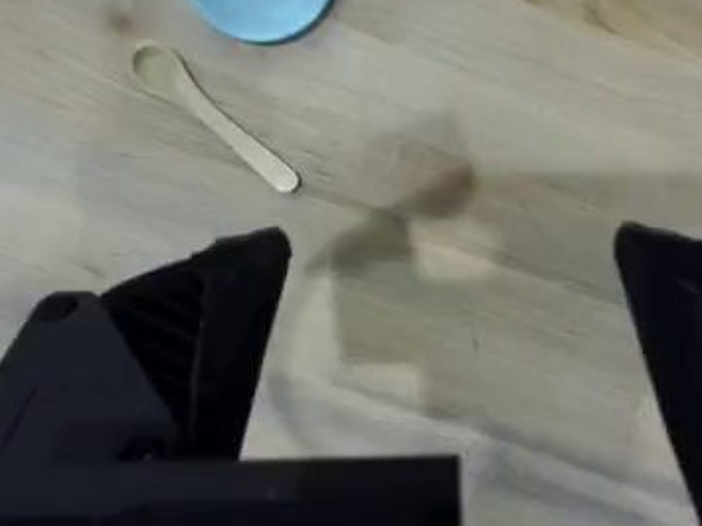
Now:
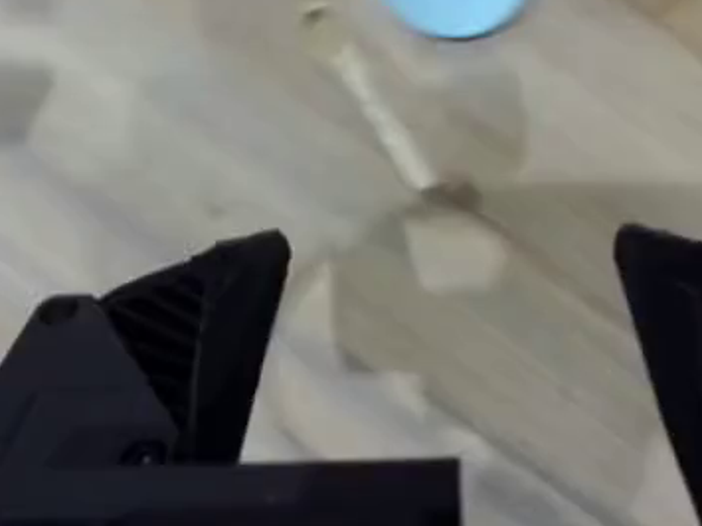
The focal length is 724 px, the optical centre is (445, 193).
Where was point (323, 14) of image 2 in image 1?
[148, 52]
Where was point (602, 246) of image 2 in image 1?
[474, 193]
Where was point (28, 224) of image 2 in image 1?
out of view
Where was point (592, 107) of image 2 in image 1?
[428, 68]
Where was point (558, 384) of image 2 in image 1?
[471, 333]
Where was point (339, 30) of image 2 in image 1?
[168, 63]
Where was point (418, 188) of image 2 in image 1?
[287, 191]
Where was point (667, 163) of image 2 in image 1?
[512, 100]
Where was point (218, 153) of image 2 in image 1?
[88, 209]
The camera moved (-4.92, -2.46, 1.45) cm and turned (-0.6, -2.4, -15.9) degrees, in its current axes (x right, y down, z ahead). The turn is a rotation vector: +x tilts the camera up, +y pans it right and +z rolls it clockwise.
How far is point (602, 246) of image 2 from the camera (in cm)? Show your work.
Same point in image 1: (474, 193)
Lens distortion: small
With the camera's turn undone = (474, 193) rotated by (0.6, 2.4, 15.9) degrees = (504, 198)
Shift in x = 504 − 602 = -98 px
Pixels from centre = 504 − 445 = 59 px
Depth = (focal length × move right − pixels from centre × move ahead) / shift = (724 × (-4.92) − 59 × 1.45) / (-98) = (-3562.08 − 85.55) / (-98) = -3647.63 / (-98) = 37.2 cm
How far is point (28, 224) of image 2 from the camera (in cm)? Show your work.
Same point in image 1: out of view, so can't triangulate
Estimated depth ≈ 37.5 cm
